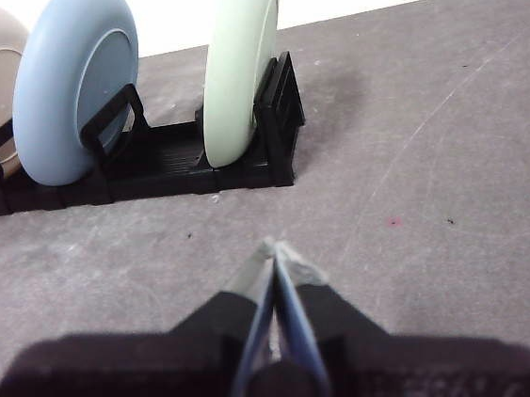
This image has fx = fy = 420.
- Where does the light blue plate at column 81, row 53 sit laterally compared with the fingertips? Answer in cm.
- left: 15.3 centimetres
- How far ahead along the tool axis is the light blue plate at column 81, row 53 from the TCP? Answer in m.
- roughly 0.233 metres
